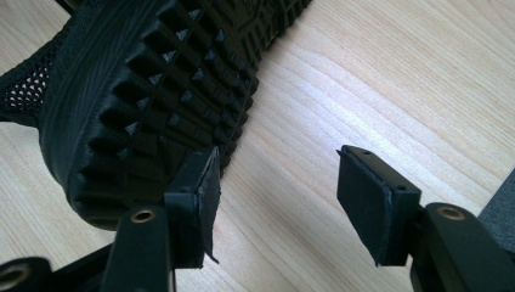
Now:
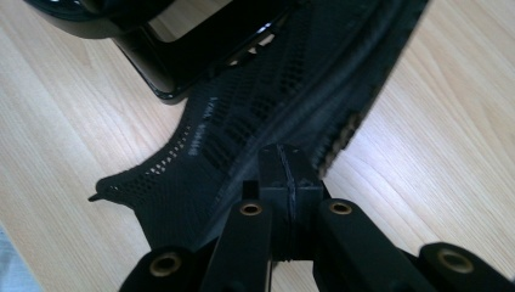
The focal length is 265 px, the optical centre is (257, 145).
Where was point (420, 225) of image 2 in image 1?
[396, 112]
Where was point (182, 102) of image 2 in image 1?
hidden
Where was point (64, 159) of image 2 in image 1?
out of view
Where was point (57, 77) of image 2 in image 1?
out of view
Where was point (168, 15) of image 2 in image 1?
out of view
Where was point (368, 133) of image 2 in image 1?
[317, 23]
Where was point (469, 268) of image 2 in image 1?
on the gripper
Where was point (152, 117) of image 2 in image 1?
hidden
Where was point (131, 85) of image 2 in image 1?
[52, 18]
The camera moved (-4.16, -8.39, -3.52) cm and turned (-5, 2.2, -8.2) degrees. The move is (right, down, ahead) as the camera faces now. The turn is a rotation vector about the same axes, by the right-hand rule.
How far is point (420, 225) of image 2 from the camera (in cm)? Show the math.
Same point in image 1: (396, 112)
Lens distortion: small
With the camera's turn undone = (396, 112) rotated by (5, -2.2, 8.2) degrees = (390, 109)
Shift in y = 109 - 225 = -116 px
Pixels from centre = 109 - 145 = -36 px
Depth = (focal length × move down - pixels from centre × move ahead) / shift = (265 × (-8.39) - (-36) × (-3.52)) / (-116) = (-2223.35 - 126.72) / (-116) = -2350.07 / (-116) = 20.3 cm
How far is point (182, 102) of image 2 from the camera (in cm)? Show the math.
Same point in image 1: hidden, so can't triangulate
Estimated depth ≈ 21.5 cm
